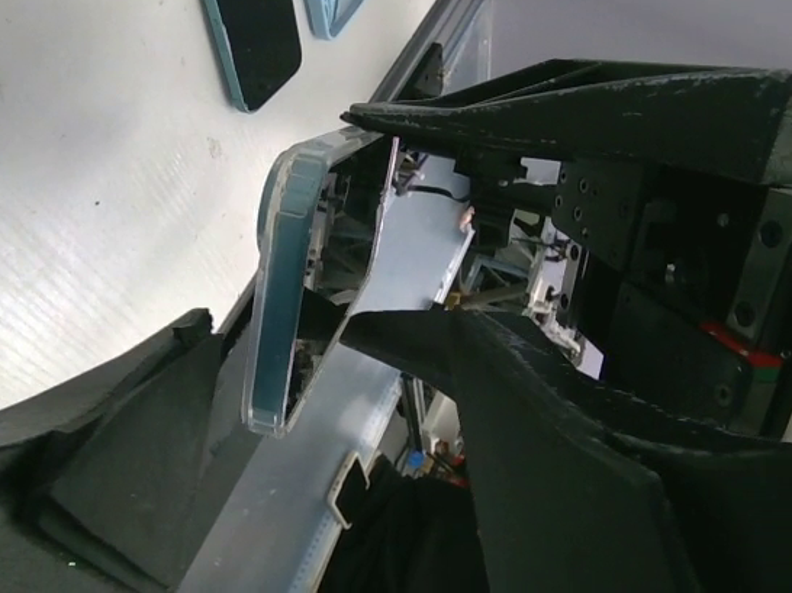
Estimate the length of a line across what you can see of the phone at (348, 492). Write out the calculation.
Actual size ~ 8.3 cm
Endpoints: (337, 518), (361, 464)
Size in pixels = sqrt((361 - 337)**2 + (518 - 464)**2) = 59 px
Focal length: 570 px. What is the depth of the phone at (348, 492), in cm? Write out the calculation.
Distance = focal length * actual size / size in pixels = 570 * 8.3 / 59 = 80.2 cm
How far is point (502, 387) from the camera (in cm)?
10.2
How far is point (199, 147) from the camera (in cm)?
33.3
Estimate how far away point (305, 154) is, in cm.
13.0
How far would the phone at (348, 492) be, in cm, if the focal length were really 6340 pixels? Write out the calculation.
Distance = focal length * actual size / size in pixels = 6340 * 8.3 / 59 = 891.9 cm
